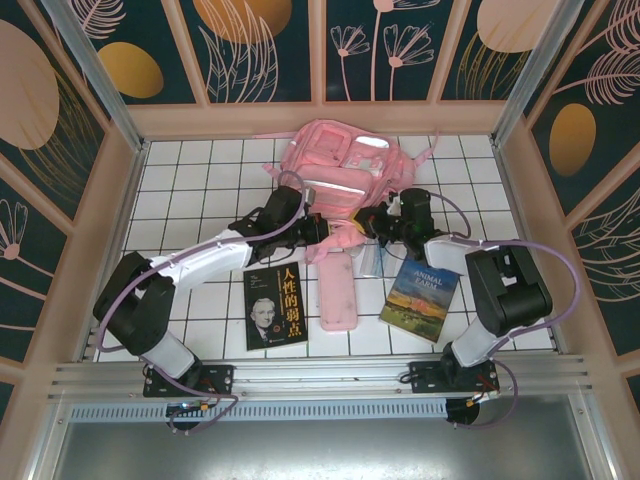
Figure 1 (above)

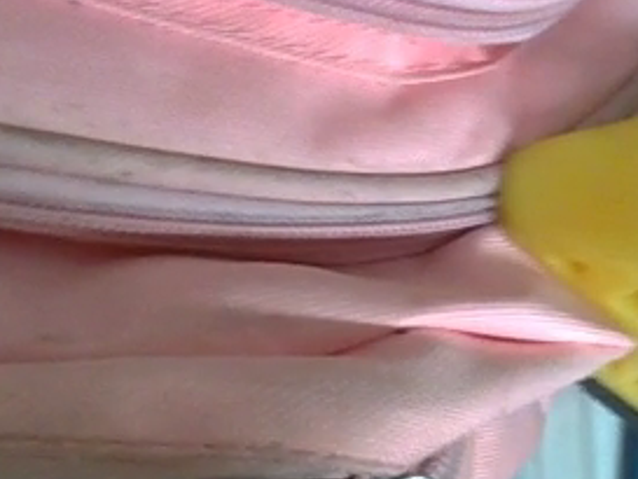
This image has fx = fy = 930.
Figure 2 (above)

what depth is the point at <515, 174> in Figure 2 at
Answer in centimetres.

14.3 centimeters

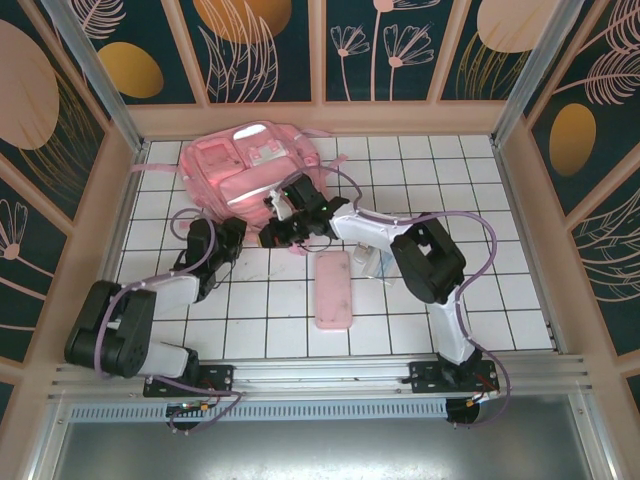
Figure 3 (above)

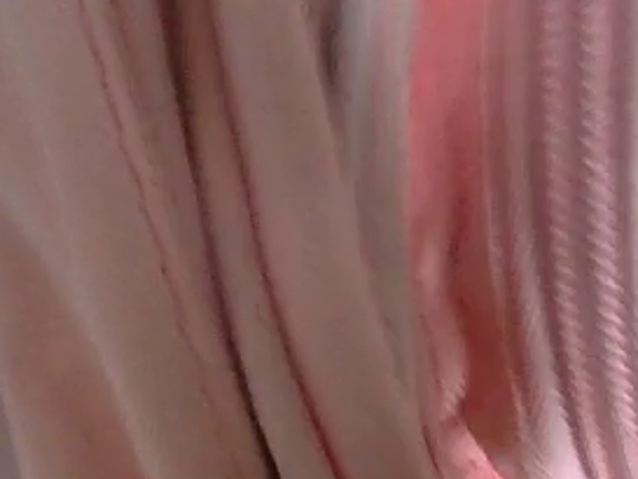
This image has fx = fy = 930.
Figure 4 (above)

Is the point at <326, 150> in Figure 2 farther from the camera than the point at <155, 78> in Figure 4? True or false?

True

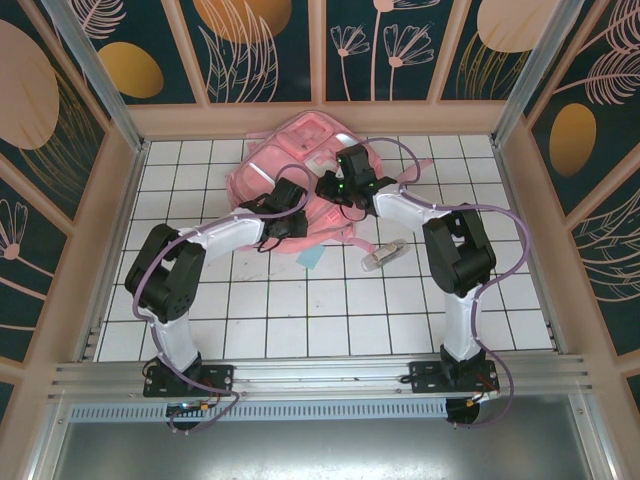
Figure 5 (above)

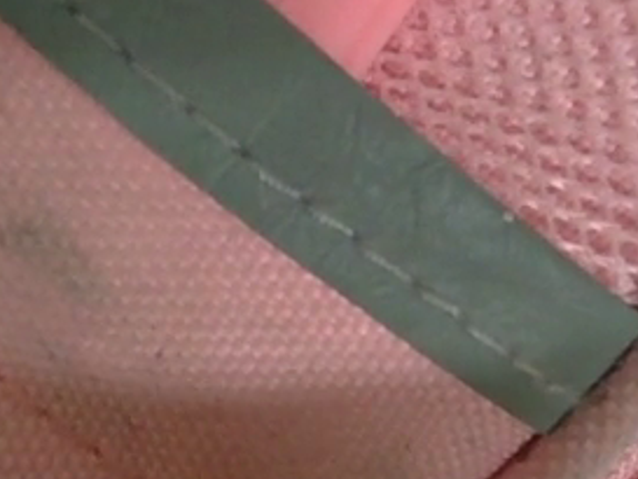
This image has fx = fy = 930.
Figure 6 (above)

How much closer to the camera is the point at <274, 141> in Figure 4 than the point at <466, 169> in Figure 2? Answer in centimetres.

5.6 centimeters

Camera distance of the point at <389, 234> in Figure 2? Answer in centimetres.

12.7 centimeters

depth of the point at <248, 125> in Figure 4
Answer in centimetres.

8.0 centimeters

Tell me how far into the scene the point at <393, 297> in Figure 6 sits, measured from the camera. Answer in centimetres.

6.6 centimeters

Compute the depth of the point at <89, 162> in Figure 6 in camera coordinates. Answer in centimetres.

6.4 centimeters

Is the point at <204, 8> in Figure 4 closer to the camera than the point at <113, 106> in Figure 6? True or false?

False

